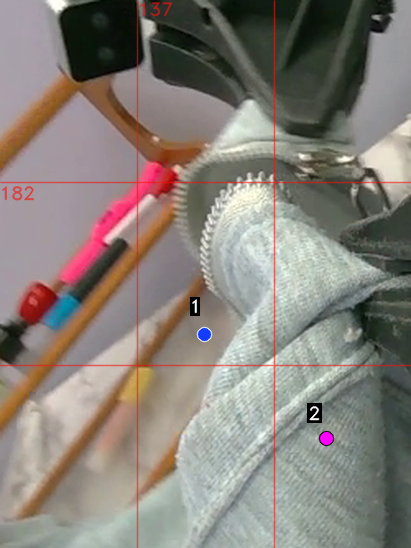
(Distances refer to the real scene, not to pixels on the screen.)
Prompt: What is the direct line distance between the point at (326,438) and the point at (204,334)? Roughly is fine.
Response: 0.62 m

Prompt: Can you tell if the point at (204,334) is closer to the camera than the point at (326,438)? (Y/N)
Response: N

